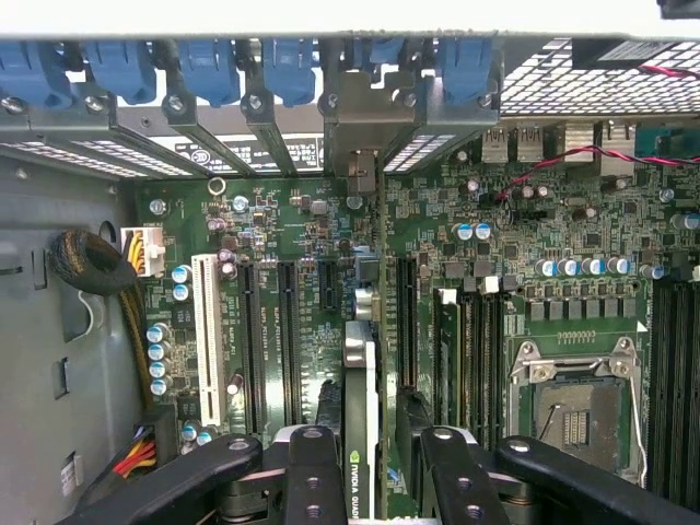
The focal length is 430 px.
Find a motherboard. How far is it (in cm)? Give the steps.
Location: (506, 306)
Edges: (152, 356), (653, 316)
Span in the image = √((653 − 152)² + (356 − 316)²) = 503 px
Real span ≈ 27.1 cm
Depth = focal length × real span / span in the image = 430 × 27.1 / 503 = 23.2 cm
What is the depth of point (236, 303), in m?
0.224
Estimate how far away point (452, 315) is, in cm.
21.2
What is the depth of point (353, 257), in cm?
22.6
